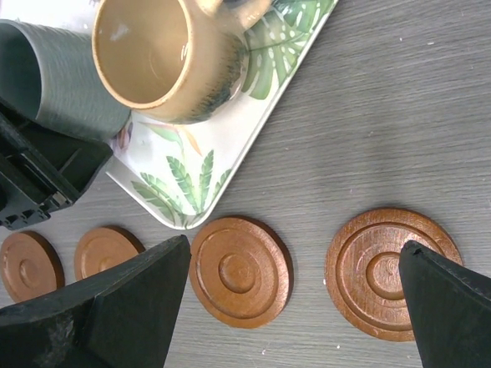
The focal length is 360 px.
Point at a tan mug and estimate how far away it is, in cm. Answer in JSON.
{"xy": [169, 47], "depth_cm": 28.8}
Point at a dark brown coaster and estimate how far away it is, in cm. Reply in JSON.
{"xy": [364, 285], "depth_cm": 29.7}
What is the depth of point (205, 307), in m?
0.358
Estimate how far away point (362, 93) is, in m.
0.281
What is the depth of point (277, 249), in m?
0.320
